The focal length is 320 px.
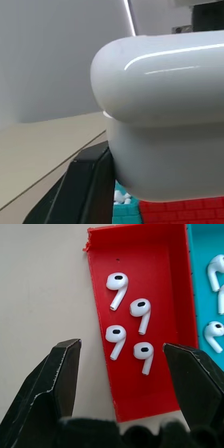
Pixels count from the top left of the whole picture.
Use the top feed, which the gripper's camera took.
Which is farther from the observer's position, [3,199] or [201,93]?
[3,199]

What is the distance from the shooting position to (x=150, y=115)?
72 mm

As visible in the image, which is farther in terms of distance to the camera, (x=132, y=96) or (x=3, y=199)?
(x=3, y=199)

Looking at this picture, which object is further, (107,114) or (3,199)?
(3,199)

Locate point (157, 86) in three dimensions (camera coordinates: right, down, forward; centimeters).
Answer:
(1.0, -0.6, 6.9)

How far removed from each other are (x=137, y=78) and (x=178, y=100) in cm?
1.0

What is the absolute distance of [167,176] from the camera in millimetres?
84

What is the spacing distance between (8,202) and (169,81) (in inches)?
14.21

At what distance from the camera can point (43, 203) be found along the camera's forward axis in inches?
2.63

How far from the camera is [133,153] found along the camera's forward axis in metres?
0.083

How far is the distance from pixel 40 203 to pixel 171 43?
0.045m

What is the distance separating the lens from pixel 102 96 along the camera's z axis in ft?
0.242

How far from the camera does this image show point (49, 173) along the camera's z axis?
453 millimetres

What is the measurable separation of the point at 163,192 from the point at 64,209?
0.033 m

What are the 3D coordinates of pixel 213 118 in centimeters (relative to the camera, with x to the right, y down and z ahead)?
(2.4, 0.1, 7.1)

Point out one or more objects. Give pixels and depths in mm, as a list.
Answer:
- white case (199, 109): 70 mm

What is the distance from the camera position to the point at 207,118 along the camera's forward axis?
0.072 meters

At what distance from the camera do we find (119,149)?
0.276ft
